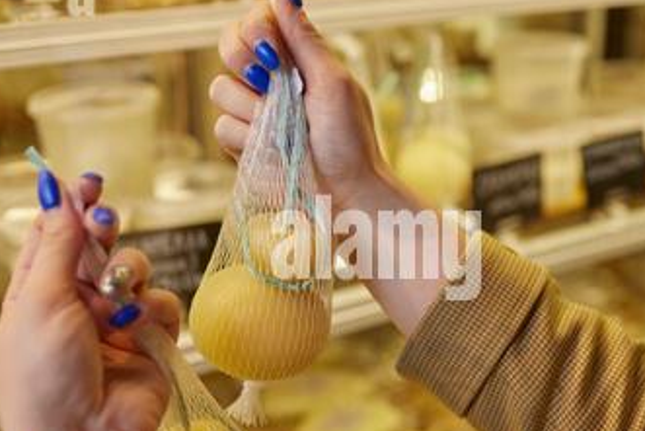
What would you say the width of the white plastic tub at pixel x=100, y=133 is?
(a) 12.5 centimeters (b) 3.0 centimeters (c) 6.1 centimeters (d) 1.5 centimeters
a
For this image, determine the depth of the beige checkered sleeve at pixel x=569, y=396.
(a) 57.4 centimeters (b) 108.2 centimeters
b
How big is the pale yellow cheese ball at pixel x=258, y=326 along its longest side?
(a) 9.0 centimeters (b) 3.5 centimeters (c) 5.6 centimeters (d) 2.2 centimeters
a
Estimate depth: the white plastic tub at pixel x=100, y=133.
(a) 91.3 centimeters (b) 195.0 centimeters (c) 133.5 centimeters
c
